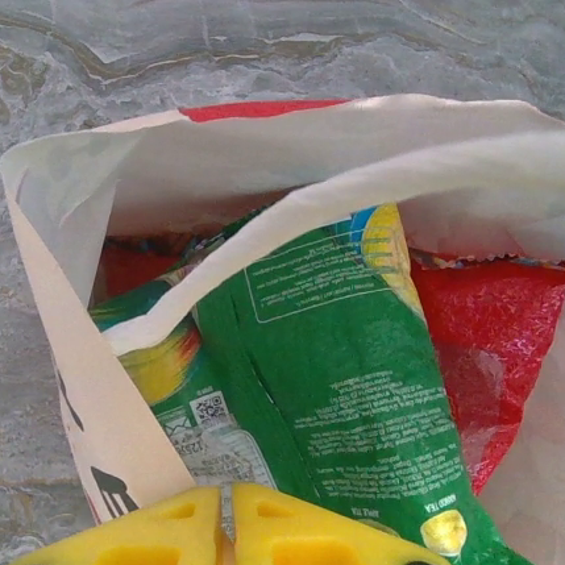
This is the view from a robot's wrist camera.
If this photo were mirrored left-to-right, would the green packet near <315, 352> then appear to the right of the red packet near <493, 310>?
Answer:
yes
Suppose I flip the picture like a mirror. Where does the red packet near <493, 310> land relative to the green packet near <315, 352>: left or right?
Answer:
left
